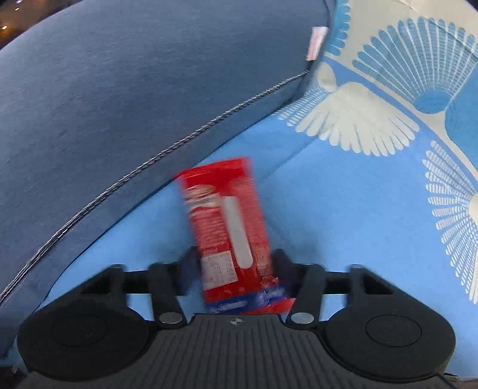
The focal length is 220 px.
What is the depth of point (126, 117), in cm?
12.4
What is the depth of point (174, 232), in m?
0.182
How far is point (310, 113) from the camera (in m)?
0.262
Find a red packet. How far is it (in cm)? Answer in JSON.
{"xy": [239, 281], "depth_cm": 12.5}
